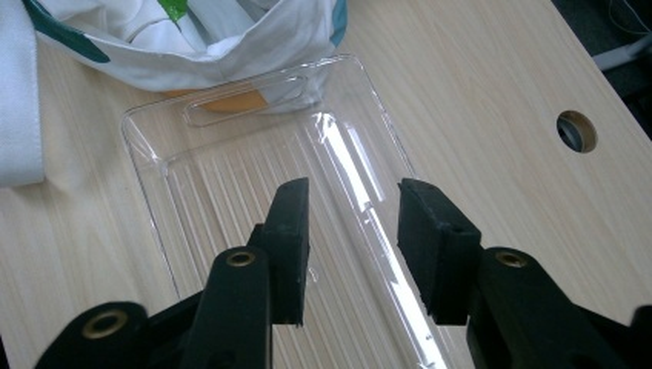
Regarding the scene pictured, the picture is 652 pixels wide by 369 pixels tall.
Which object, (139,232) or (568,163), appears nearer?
(139,232)

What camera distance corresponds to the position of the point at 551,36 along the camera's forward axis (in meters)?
0.383

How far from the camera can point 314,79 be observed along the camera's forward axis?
27.9 cm

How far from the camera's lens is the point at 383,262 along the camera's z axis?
0.892ft

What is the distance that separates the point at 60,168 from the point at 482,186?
349 millimetres

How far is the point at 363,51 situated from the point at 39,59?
0.276 meters

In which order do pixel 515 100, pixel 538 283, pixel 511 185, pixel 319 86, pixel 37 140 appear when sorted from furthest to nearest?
pixel 515 100 → pixel 511 185 → pixel 319 86 → pixel 37 140 → pixel 538 283

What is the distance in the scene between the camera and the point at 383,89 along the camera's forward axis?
319 mm

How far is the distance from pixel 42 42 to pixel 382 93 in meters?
0.289

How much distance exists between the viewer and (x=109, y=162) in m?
0.254

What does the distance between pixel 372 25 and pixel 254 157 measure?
7.35 inches

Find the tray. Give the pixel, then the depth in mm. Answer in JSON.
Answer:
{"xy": [254, 191], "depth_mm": 268}

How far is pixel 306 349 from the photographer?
24.2 centimetres

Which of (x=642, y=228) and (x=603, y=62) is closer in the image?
(x=642, y=228)

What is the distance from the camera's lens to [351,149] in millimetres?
295

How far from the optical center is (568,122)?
353 millimetres

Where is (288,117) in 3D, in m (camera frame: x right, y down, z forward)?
(-0.032, -0.059, 0.292)

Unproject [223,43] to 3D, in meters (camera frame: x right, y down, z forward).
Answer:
(-0.065, -0.092, 0.215)
